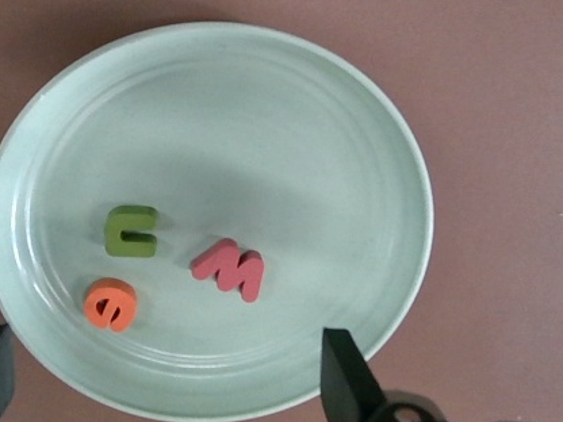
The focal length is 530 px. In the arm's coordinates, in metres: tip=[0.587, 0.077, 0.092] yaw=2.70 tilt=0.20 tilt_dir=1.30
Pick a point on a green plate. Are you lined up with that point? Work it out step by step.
Green plate: at (237, 129)
Where the gripper would land: (175, 214)
Offset right in the image ≈ 0.030 m
Offset up in the image ≈ 0.042 m
Image right, in the arm's axes = (cos(yaw), sin(yaw)) = (cos(2.70), sin(2.70)) = (-0.904, 0.427)
Image up, in the arm's axes = (-sin(yaw), cos(yaw)) = (-0.427, -0.904)
Move = offset right × image right + offset up × image up = 0.030 × (-0.904, 0.427) + 0.042 × (-0.427, -0.904) = (-0.045, -0.025) m
Target = tip + move = (0.587, 0.077) + (-0.045, -0.025) = (0.542, 0.052) m
Length of the move = √((-0.045)² + (-0.025)²) = 0.051 m
Lined up (within 0.02 m)? 0.051 ≥ 0.02, so no
